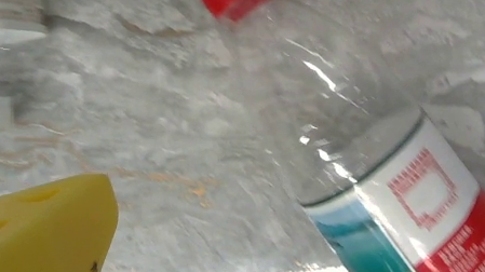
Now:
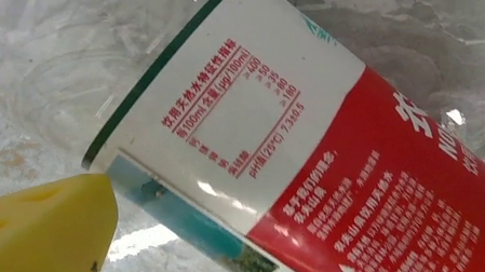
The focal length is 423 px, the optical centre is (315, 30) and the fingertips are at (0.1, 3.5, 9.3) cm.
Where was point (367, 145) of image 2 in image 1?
out of view
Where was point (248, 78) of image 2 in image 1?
[433, 172]
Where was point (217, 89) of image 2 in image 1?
[418, 174]
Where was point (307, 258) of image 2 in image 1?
out of view
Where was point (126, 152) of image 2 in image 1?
[363, 198]
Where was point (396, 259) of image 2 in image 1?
out of view
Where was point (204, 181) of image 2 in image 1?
[402, 228]
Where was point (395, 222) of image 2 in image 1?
out of view
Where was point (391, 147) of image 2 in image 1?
out of view
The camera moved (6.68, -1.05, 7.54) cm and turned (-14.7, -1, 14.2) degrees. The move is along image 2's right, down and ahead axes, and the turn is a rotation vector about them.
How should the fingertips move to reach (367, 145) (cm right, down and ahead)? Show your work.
Same point in image 1: out of view, so can't triangulate
Estimated depth ≈ 9.4 cm
Right of the camera = (x − centre x) × depth / focal length = (367 − 315) × 9.4 / 423 = 1.2 cm
Down from the camera = (y − centre y) × depth / focal length = (145 − 30) × 9.4 / 423 = 2.6 cm
Offset = (right, down, depth) − fingertips = (1.2, 2.6, 9.4) − (0.1, 3.5, 9.3) = (1.1, -0.9, 0.1) cm
Would closing now pinch that exact spot? yes
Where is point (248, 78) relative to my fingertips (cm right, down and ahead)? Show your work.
Same point in image 1: (433, 172)
Lens distortion: small
Corrected for the turn = (433, 172) rotated by (14.7, 1, -14.2) degrees = (453, 28)
Parallax in x = 453 − 248 = 205 px
Pixels from centre = 453 − 315 = 138 px
Depth = (focal length × move right − pixels from centre × move ahead) / parallax = (423 × 6.68 − 138 × 7.54) / 205 = (2825.64 − 1040.52) / 205 = 1785.12 / 205 = 8.7 cm
Right of the camera = (x − centre x) × depth / focal length = (248 − 315) × 8.7 / 423 = -1.4 cm
Down from the camera = (y − centre y) × depth / focal length = (78 − 30) × 8.7 / 423 = 1.0 cm
Offset = (right, down, depth) − fingertips = (-1.4, 1.0, 8.7) − (0.1, 3.5, 9.3) = (-1.5, -2.5, -0.6) cm
Would closing now pinch that exact spot? no
